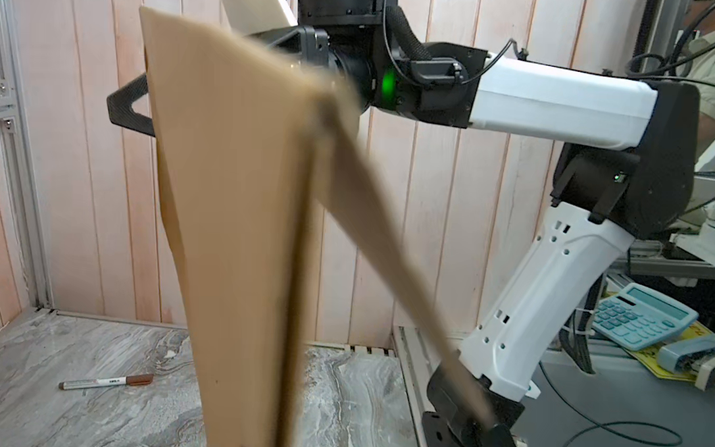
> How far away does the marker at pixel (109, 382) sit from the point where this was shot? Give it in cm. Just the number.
60.6
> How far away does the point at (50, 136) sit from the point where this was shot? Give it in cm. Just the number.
71.1
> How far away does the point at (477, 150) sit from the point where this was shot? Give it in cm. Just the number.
79.5
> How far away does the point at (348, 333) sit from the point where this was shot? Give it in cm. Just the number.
87.5
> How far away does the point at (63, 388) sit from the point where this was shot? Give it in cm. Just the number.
58.4
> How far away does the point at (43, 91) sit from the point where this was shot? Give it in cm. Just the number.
68.7
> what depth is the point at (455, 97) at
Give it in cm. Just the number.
36.3
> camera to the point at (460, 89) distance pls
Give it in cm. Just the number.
36.3
